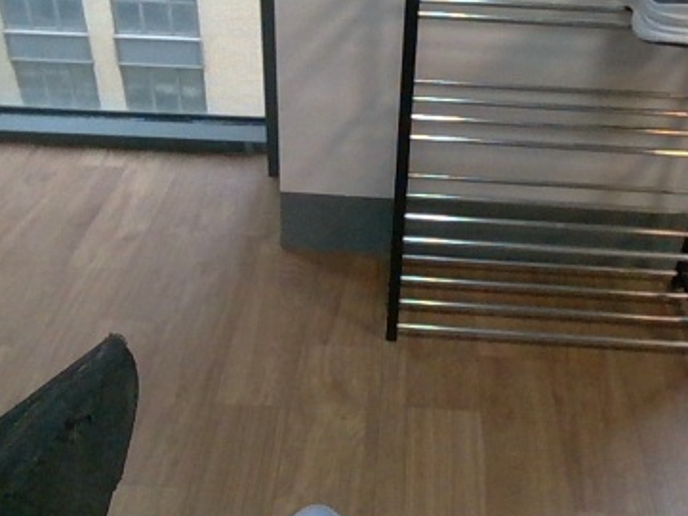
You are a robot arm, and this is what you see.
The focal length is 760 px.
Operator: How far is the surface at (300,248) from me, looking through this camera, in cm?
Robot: 130.5 cm
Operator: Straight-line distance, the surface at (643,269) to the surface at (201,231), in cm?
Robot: 74.4 cm
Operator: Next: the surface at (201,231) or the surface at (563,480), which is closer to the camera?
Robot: the surface at (563,480)
